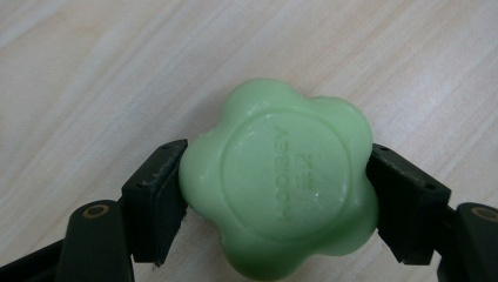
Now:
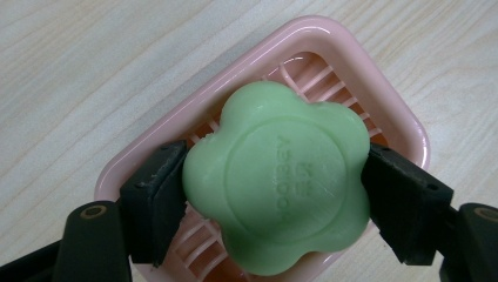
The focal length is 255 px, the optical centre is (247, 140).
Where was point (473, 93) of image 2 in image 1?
out of view
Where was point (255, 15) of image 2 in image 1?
out of view
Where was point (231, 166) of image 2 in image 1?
moved
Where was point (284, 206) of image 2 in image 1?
moved
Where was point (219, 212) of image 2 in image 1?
moved
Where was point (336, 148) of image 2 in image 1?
moved
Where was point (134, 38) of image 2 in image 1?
out of view
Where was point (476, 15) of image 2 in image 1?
out of view
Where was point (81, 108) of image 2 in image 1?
out of view
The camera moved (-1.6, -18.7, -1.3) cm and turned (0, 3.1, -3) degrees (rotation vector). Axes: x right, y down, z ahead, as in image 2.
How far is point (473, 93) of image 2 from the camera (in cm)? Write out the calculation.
In image 1: out of view, so can't triangulate
Depth by eye ≈ 14.2 cm
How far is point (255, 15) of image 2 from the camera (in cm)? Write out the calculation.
In image 1: out of view, so can't triangulate
Depth by eye ≈ 13.3 cm
